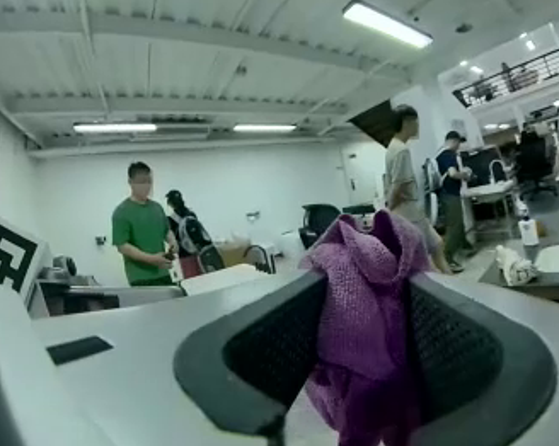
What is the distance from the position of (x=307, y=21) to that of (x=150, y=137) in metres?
3.275

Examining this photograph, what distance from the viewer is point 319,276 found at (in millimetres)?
105

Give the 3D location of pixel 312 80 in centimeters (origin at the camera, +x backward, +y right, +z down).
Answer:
(-334.2, 39.4, -203.4)

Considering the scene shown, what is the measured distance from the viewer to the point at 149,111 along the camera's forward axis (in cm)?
333.4

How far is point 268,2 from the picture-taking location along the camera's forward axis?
168.5 centimetres

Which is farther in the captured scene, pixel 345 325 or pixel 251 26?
pixel 251 26

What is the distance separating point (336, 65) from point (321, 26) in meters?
0.621

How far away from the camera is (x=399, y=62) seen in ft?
9.432

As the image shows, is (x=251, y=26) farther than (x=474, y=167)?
No

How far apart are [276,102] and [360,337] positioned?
440.9cm

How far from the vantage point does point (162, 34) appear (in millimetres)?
1851

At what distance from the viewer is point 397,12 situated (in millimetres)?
1773

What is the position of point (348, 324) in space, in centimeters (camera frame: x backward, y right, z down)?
(-9.9, 2.4, 4.0)

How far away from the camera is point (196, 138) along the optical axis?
447.9 cm

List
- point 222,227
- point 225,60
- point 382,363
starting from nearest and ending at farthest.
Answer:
1. point 382,363
2. point 225,60
3. point 222,227

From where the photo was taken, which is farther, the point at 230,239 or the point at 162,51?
the point at 230,239

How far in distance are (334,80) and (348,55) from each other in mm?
735

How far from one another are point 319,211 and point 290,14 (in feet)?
6.017

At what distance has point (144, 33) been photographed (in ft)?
5.888

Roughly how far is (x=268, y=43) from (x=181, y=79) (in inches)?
52.80

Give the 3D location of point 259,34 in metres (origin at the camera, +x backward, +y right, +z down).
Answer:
(-2.161, -0.309, -1.805)

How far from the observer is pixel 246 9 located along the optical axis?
1753 mm

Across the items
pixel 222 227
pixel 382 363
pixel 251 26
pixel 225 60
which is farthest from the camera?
pixel 222 227
